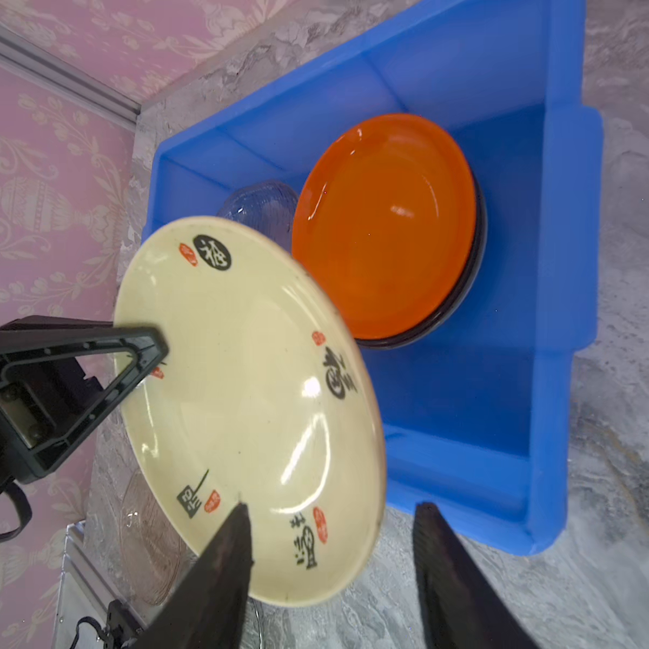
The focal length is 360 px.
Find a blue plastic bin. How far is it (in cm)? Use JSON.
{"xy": [474, 64], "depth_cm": 21.5}
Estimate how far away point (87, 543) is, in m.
0.607
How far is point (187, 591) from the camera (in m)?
0.068
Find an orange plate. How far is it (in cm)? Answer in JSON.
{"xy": [383, 231], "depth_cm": 27.3}
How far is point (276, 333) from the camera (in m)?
0.149
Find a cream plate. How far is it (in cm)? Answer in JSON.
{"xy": [253, 420], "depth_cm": 17.0}
